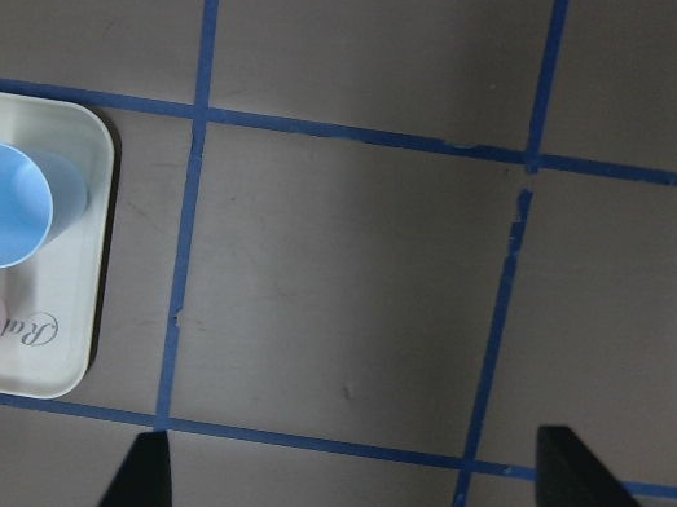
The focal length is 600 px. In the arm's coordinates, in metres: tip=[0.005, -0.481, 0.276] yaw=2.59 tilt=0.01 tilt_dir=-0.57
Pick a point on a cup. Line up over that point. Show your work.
Cup: pixel (1, 198)
Where the gripper would land: (325, 259)
Error right in the image ≈ -0.224 m
Error up in the image ≈ 0.051 m
Image right, in the arm's axes = (cos(yaw), sin(yaw)) = (cos(2.59), sin(2.59)) = (-0.852, 0.524)
Image up, in the arm's axes = (-sin(yaw), cos(yaw)) = (-0.524, -0.852)
Move = error right * image right + error up * image up = -0.224 * (-0.852, 0.524) + 0.051 * (-0.524, -0.852) = (0.164, -0.161) m
Goal = tip + move = (0.005, -0.481) + (0.164, -0.161) = (0.169, -0.642) m
Length of the move = sqrt(0.164^2 + (-0.161)^2) = 0.230 m
Lined up before the move (within 0.02 m)? 0.230 >= 0.02, so no
